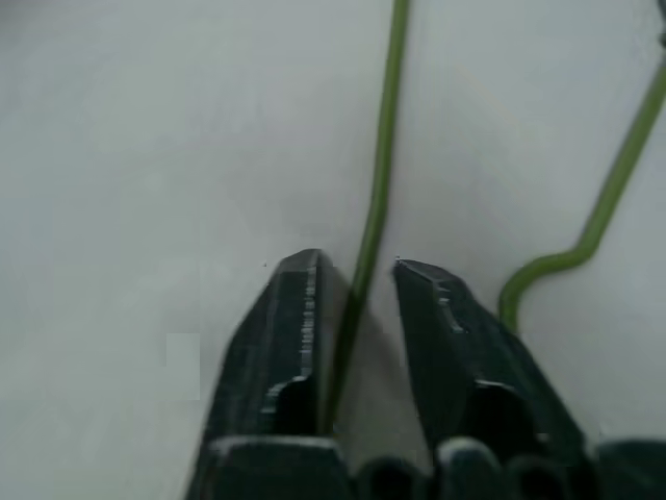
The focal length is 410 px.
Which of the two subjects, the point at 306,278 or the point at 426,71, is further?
the point at 426,71

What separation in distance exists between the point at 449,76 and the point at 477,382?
8.7 centimetres

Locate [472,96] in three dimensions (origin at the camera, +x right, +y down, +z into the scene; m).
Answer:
(0.039, -0.041, 0.113)

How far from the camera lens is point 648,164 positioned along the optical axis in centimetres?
11.1

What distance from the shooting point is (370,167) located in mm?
114

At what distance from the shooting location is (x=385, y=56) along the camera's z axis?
0.385 ft

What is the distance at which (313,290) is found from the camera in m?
0.07

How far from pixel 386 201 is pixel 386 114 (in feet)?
0.08

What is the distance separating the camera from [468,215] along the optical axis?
10.7cm

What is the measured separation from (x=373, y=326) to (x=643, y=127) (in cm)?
9.3

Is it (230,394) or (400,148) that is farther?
(400,148)

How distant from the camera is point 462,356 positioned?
0.208ft

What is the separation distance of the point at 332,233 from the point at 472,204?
0.04m

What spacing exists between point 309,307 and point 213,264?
4.8 centimetres

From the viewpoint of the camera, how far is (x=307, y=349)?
0.202ft

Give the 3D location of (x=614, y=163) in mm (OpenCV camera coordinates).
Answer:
(76, -23, 110)

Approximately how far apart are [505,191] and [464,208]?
0.01m

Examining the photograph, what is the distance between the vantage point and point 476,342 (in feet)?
0.21

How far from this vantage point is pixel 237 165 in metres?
0.12

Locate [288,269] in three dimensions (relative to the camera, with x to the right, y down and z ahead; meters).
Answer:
(-0.008, 0.004, 0.083)
